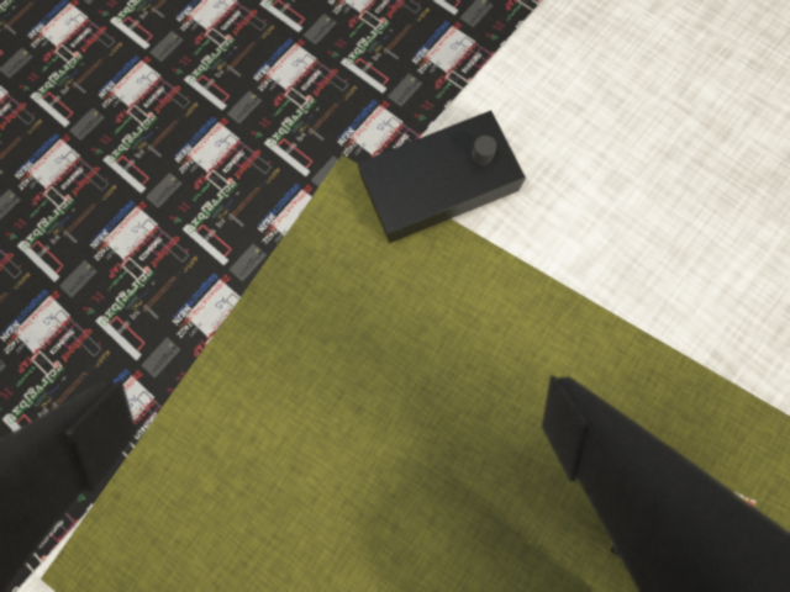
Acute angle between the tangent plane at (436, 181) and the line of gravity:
90°
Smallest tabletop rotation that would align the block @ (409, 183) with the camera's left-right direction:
22°
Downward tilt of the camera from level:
79°
